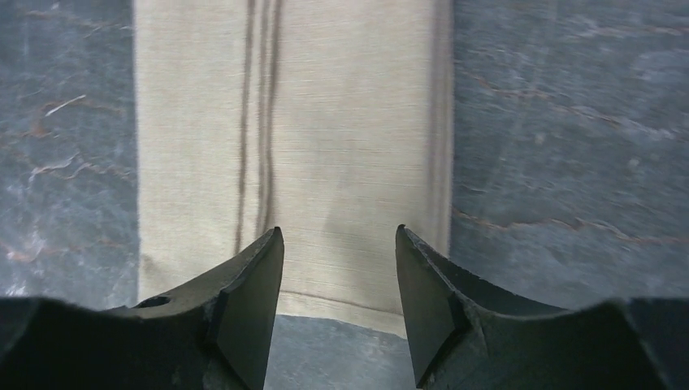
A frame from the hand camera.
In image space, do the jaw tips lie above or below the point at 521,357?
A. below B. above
B
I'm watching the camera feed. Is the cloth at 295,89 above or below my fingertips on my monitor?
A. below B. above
B
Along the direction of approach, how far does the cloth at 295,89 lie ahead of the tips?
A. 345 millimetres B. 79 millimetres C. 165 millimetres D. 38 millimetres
B
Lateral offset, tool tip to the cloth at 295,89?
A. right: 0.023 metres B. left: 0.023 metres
B
